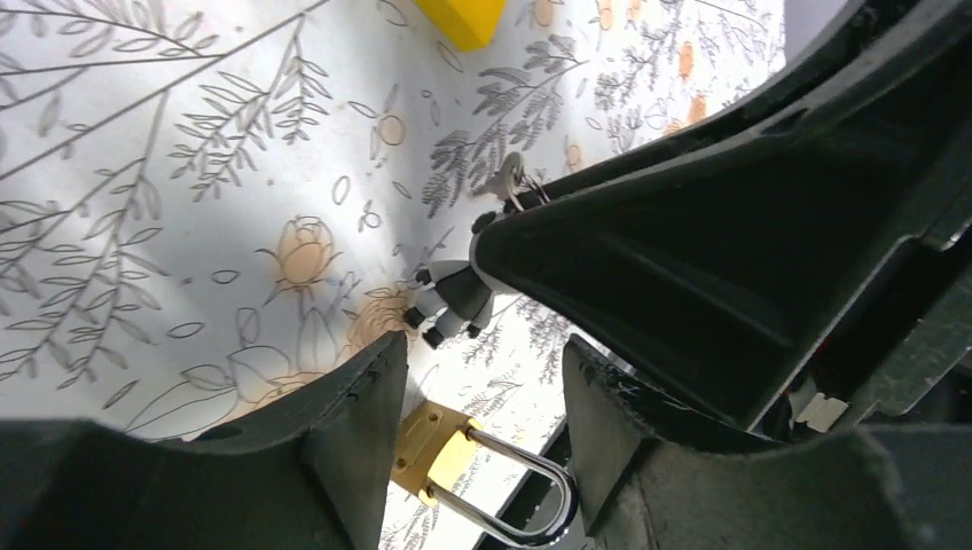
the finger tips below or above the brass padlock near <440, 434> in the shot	Above
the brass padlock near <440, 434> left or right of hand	Left
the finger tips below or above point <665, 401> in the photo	Above
